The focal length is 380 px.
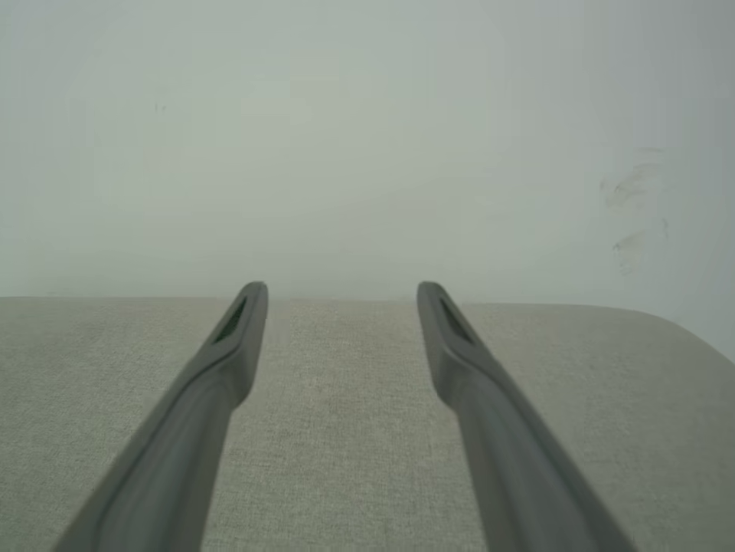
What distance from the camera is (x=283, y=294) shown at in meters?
0.689

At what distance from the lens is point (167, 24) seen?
1.711 ft

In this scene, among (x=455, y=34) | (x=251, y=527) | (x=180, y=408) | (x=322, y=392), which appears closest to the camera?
(x=180, y=408)

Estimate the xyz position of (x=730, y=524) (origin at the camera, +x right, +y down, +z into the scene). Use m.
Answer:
(0.217, 0.148, 0.226)

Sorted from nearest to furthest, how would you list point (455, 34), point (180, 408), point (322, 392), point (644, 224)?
1. point (180, 408)
2. point (322, 392)
3. point (455, 34)
4. point (644, 224)

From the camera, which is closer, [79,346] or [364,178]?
[79,346]

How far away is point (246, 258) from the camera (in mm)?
666

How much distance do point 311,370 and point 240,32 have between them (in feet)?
1.629

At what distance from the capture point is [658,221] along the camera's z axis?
60.1cm

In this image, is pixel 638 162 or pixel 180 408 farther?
pixel 638 162

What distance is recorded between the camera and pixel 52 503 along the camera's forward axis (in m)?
0.220

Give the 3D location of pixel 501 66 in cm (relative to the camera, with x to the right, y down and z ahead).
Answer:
(18.6, -29.1, 52.6)

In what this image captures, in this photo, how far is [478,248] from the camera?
24.95 inches

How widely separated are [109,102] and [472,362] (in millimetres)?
726

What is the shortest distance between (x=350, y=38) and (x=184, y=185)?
1.164ft

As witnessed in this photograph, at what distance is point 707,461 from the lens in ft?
0.878

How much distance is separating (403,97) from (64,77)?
551 millimetres

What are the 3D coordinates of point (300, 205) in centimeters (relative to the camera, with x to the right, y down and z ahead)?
(-11.3, -11.8, 62.0)

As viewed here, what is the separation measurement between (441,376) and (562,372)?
1.030 ft

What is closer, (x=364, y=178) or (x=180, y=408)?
(x=180, y=408)

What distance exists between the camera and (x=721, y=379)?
35.5 cm

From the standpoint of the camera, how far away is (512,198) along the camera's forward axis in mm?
598

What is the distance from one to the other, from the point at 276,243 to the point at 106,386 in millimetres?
375
